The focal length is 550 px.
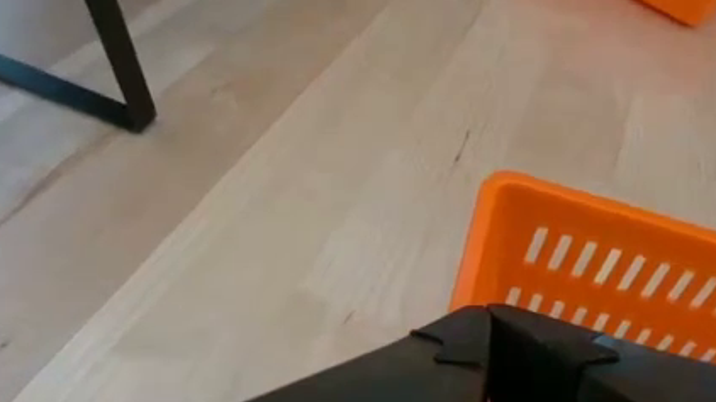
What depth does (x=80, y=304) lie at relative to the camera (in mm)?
169

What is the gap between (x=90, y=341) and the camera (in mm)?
161

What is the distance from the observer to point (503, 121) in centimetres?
24.6

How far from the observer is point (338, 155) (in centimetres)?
22.2

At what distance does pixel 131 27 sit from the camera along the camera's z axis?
266 mm

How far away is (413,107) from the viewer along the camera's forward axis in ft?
0.808

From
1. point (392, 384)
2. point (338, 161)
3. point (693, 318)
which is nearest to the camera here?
point (392, 384)

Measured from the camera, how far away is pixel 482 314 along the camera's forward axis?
0.091 metres

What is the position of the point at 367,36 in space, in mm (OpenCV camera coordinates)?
(6, -81, 280)

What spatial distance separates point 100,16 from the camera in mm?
186

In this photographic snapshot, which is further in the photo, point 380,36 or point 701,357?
point 380,36

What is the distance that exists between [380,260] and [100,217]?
0.304 feet

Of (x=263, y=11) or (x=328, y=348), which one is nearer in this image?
(x=328, y=348)

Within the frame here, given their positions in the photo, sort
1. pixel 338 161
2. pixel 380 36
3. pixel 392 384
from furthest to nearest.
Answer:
pixel 380 36
pixel 338 161
pixel 392 384

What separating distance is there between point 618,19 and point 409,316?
248 mm

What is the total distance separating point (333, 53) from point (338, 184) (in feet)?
0.278

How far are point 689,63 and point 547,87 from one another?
101mm

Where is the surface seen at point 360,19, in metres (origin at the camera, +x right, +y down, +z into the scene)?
(0.002, -0.092, 0.290)

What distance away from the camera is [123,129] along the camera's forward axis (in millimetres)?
221

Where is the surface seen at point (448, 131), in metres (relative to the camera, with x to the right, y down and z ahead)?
(0.040, -0.030, 0.238)

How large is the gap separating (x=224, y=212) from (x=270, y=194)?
0.057 feet

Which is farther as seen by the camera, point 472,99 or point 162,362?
point 472,99

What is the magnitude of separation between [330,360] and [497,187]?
0.234 feet
